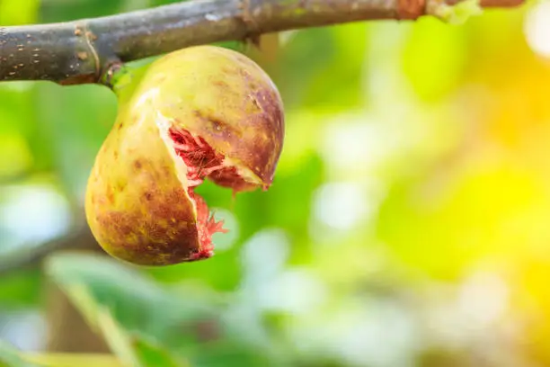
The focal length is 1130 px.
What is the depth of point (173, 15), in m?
0.281
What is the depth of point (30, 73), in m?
0.262
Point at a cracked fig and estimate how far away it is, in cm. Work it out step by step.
Position in the image: (182, 154)
Endpoints: (112, 255), (251, 60)
Span in the image = √((251 − 112)² + (255 − 60)²) = 239 px
Actual span ≈ 5.6 cm
Depth = focal length × actual span / span in the image = 1130 × 5.6 / 239 = 26.5 cm
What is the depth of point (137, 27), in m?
0.277
